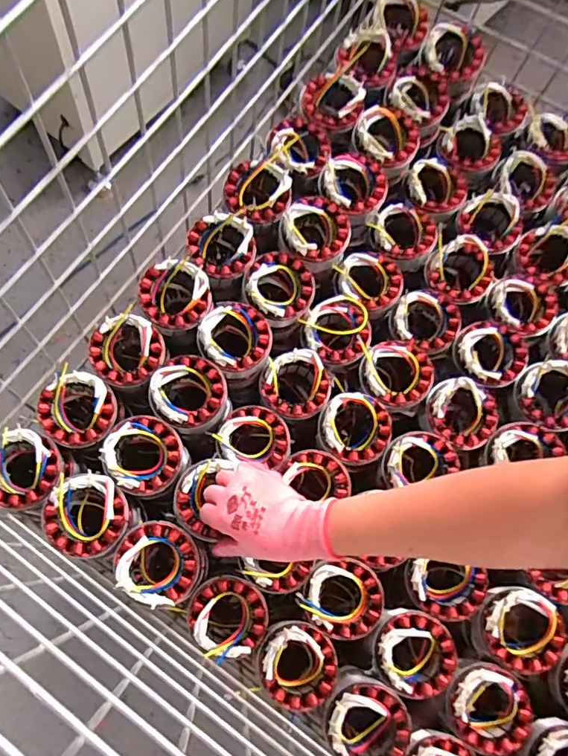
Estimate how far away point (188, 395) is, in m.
0.536
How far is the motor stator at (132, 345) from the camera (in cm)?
57.3
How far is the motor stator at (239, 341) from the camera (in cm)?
58.1
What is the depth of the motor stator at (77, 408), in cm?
56.4
